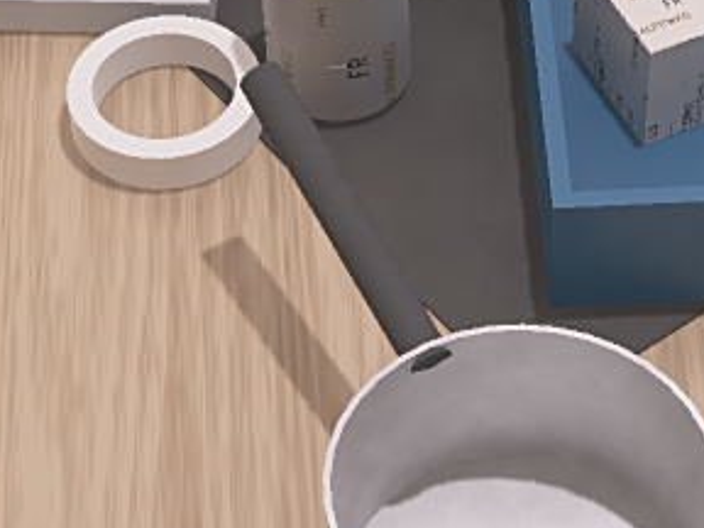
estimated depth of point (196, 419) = 1.33 m
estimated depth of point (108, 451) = 1.32 m
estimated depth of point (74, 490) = 1.30 m
